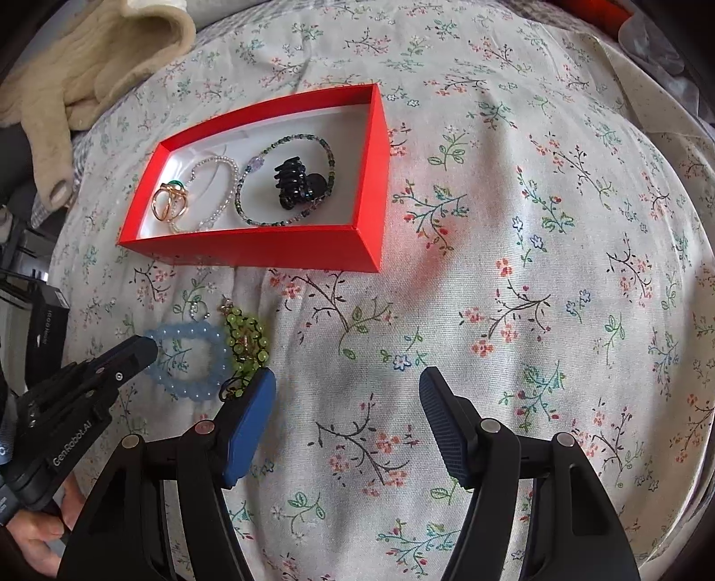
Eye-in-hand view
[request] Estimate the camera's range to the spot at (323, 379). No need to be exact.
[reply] 14 cm
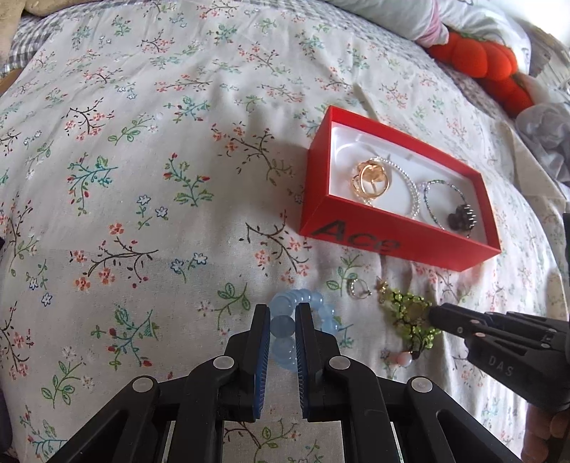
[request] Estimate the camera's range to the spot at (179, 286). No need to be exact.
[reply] 15 cm
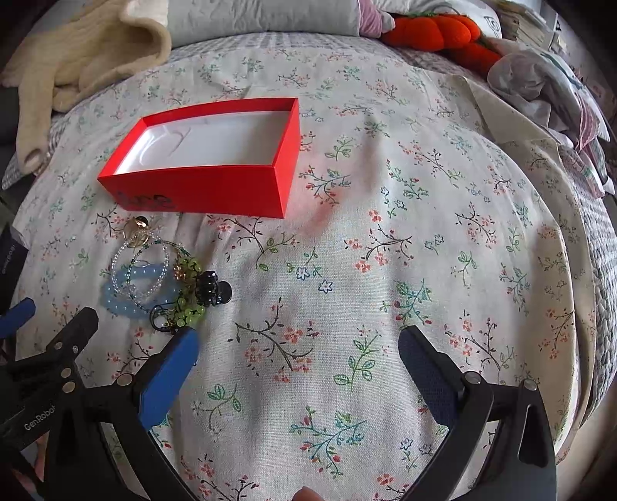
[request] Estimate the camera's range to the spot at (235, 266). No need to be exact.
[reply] 17 cm
